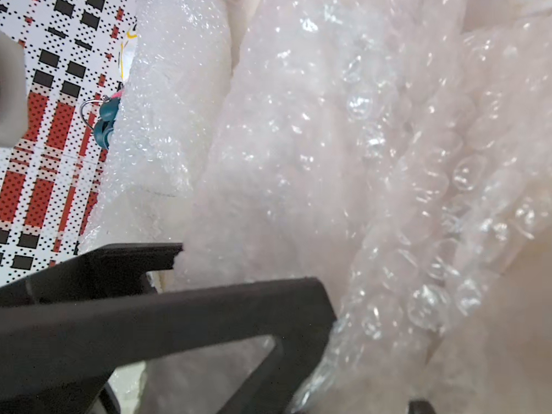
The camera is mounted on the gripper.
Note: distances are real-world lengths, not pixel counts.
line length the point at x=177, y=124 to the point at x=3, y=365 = 11 in.
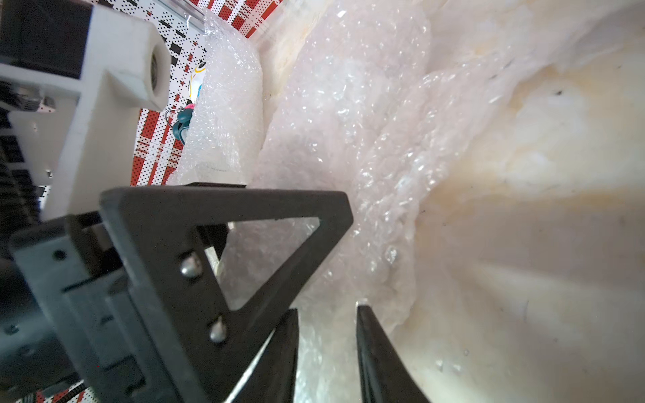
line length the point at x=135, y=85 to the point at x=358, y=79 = 4 in.
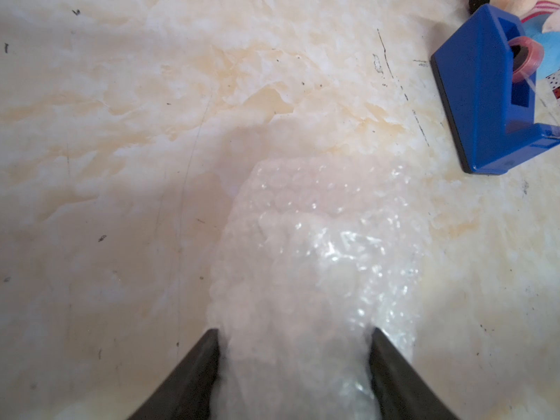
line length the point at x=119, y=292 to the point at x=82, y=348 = 1 in.
